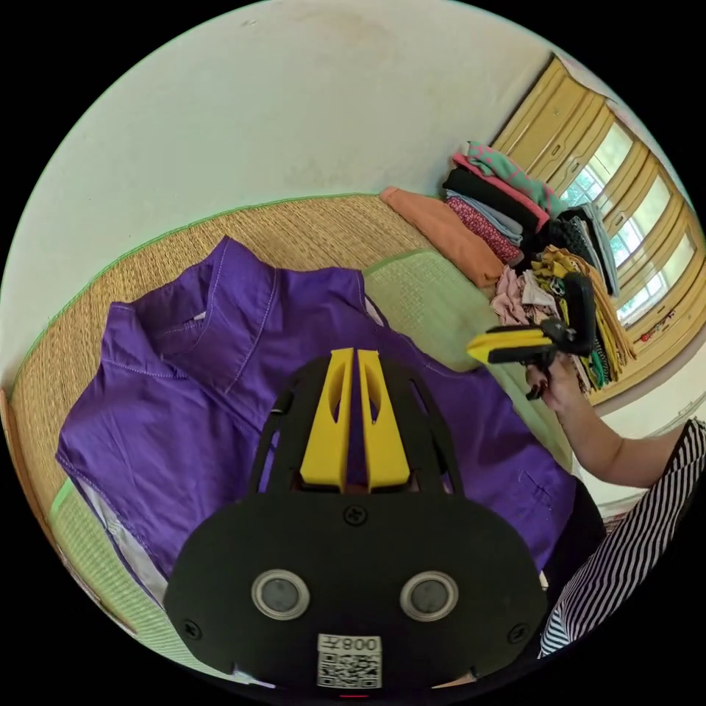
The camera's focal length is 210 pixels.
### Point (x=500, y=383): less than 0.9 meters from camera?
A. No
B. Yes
B. Yes

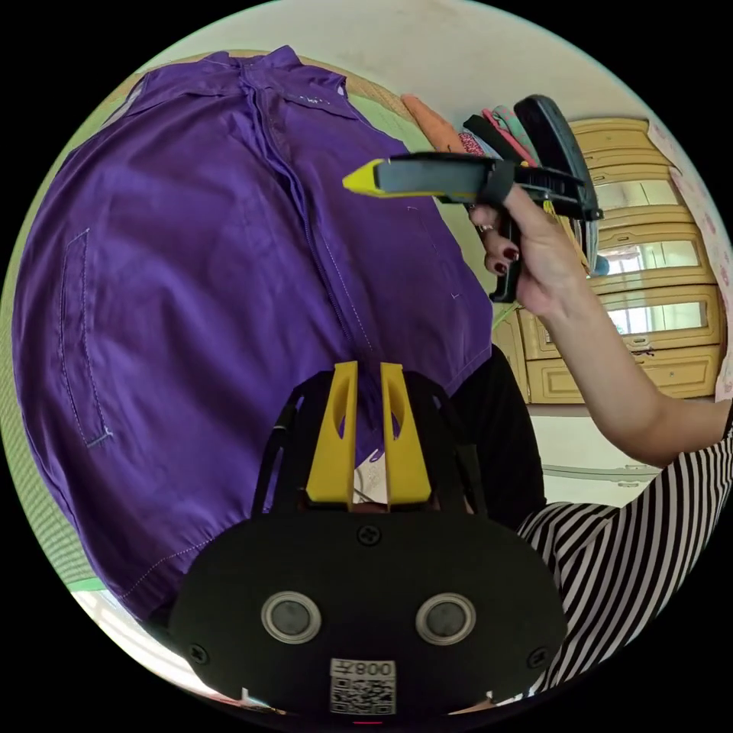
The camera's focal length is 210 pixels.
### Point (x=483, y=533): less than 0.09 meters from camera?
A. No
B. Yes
B. Yes

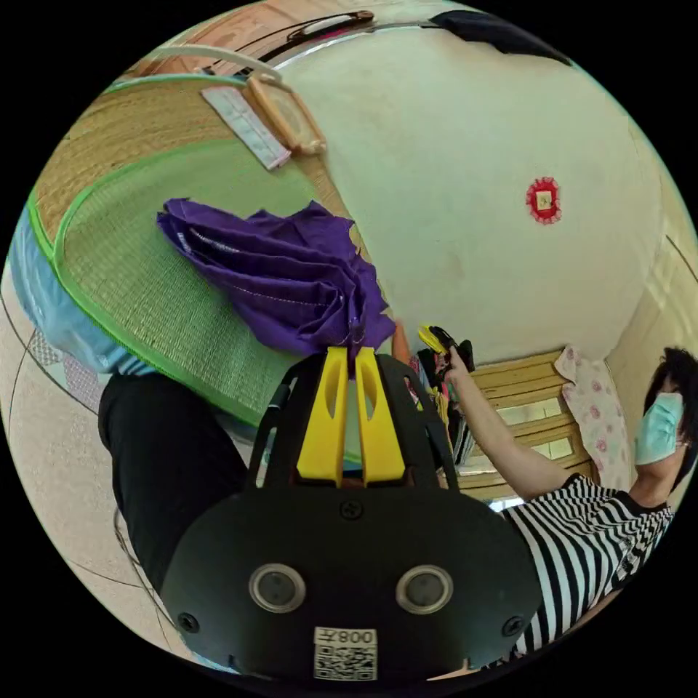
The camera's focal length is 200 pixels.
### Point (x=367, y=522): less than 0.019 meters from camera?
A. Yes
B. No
B. No

